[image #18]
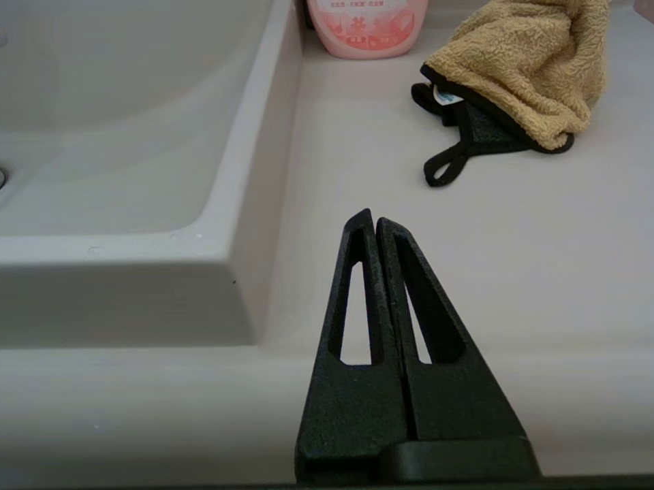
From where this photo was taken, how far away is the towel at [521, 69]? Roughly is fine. ~29 cm
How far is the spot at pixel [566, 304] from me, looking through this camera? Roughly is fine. ~22 cm
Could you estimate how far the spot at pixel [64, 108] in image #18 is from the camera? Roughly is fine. ~43 cm
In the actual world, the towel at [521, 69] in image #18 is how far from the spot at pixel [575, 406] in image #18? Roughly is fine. ~22 cm
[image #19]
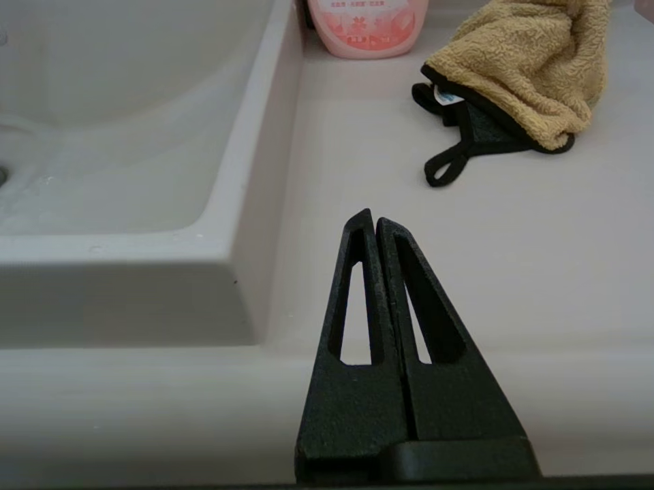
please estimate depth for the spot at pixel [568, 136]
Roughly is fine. ~30 cm
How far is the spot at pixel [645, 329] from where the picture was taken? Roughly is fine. ~20 cm
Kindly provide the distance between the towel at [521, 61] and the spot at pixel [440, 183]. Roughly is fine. ~10 cm
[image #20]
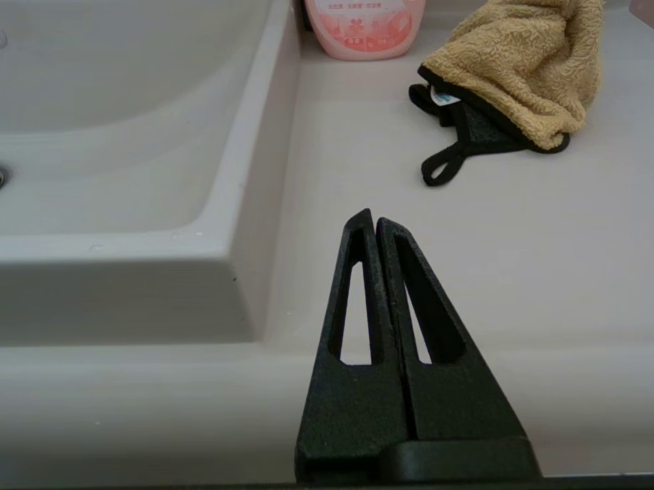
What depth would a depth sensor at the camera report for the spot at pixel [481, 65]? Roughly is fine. ~30 cm
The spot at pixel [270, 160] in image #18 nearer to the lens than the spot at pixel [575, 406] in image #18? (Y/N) N
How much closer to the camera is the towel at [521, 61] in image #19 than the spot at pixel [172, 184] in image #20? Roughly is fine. 5 cm
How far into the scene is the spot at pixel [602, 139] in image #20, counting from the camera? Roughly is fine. ~31 cm
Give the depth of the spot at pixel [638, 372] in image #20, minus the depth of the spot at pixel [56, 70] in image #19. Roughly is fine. -23 cm
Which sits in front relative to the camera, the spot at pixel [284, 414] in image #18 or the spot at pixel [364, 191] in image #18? the spot at pixel [284, 414] in image #18
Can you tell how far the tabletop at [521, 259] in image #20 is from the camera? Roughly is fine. ~24 cm
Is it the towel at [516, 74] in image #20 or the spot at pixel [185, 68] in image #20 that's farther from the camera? the spot at pixel [185, 68] in image #20
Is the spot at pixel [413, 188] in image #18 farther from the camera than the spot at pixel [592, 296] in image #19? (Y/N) Y
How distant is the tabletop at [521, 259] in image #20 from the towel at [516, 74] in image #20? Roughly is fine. ~14 cm
